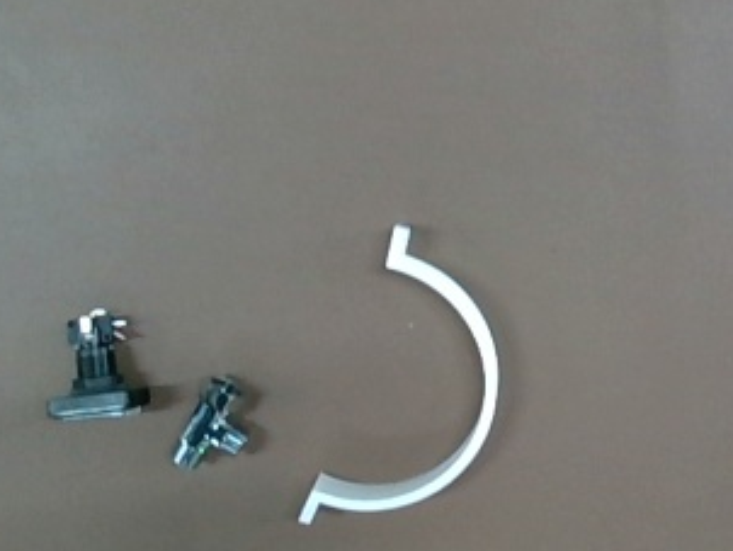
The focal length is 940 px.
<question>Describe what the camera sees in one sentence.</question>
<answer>A black part with a flat base, a small shiny branched fitting and a white half-ring bracket lie on a plain brown surface.</answer>
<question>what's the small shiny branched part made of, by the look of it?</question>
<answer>It looks like metal.</answer>
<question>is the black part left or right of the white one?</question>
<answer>The black part is to the left of the white one.</answer>
<question>Quick check: how far is the fitting located at (212,423) from the point at (569,336)? [cm] Use a full sentence.</question>
<answer>The fitting located at (212,423) and the point at (569,336) sit about 22.5 centimeters from each other.</answer>
